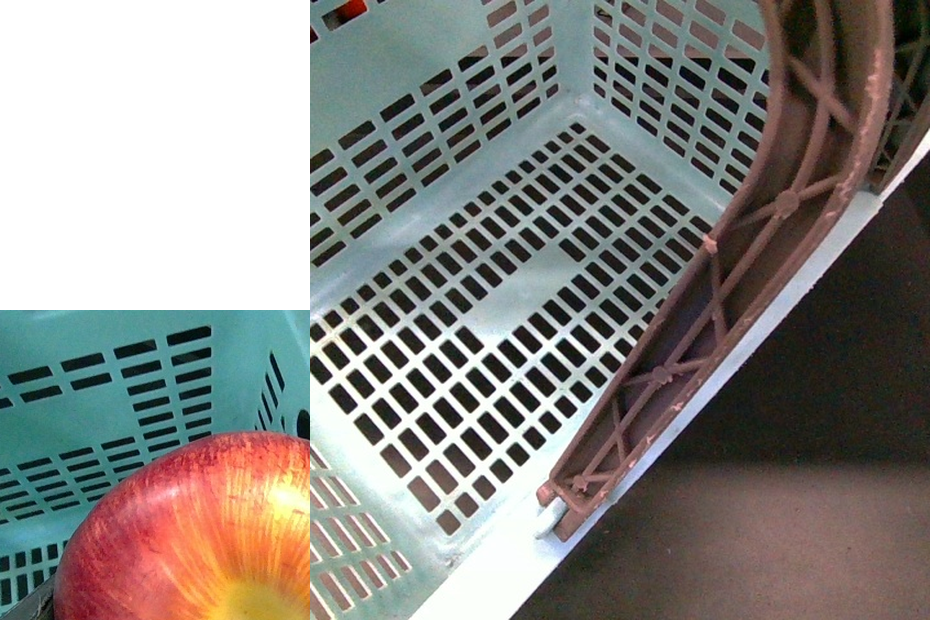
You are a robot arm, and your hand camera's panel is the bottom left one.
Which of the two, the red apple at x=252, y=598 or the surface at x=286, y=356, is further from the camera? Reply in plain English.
When the red apple at x=252, y=598 and the surface at x=286, y=356 are compared by camera distance, the farther is the surface at x=286, y=356.
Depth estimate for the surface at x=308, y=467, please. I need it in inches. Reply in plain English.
The depth of the surface at x=308, y=467 is 2.8 in.
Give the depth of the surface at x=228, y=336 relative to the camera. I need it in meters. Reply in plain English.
Along the camera's viewing axis, the surface at x=228, y=336 is 0.249 m out.
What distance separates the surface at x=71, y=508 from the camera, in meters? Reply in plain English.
From the lens, the surface at x=71, y=508 is about 0.351 m away.
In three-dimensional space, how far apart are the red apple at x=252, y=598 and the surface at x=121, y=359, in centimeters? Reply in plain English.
The red apple at x=252, y=598 and the surface at x=121, y=359 are 20.2 cm apart.
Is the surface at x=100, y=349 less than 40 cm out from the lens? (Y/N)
Y
